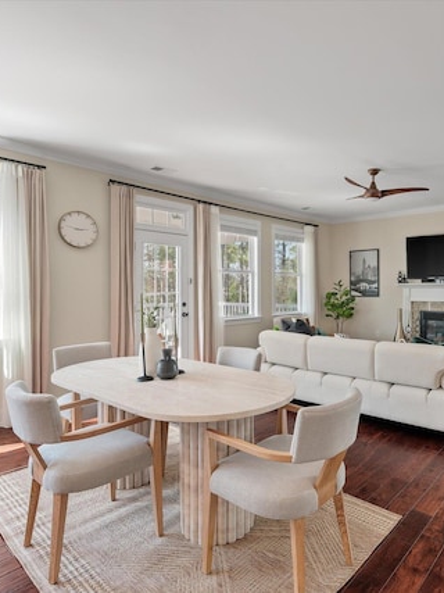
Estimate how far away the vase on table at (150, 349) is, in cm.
246.7
